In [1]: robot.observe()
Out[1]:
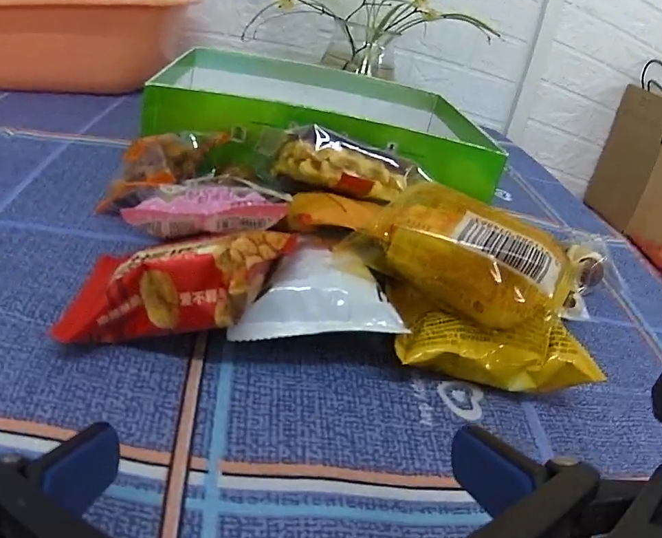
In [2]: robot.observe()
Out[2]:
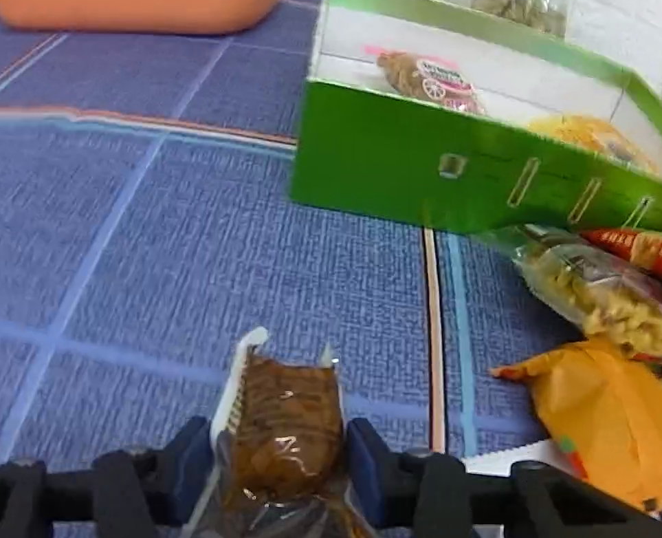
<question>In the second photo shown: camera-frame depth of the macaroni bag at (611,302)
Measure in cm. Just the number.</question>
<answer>18.1</answer>
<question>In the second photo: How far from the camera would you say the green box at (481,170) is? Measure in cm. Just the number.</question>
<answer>23.3</answer>
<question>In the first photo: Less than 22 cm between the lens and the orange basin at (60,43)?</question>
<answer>no</answer>
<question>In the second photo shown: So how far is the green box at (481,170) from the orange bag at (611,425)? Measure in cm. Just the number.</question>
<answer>13.1</answer>
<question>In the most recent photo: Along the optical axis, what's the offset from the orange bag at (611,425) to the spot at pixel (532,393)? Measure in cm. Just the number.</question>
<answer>5.2</answer>
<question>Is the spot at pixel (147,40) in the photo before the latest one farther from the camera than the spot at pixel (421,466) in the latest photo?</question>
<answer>yes</answer>
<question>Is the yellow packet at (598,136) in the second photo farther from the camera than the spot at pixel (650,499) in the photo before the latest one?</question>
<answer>yes</answer>
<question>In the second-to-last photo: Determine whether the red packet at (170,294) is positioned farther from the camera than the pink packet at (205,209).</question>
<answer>no</answer>
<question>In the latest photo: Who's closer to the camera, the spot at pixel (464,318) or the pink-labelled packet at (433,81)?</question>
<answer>spot at pixel (464,318)</answer>
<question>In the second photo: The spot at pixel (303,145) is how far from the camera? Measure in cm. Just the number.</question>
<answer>23.2</answer>
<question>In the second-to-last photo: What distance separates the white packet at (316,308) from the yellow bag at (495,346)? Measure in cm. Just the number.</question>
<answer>8.6</answer>
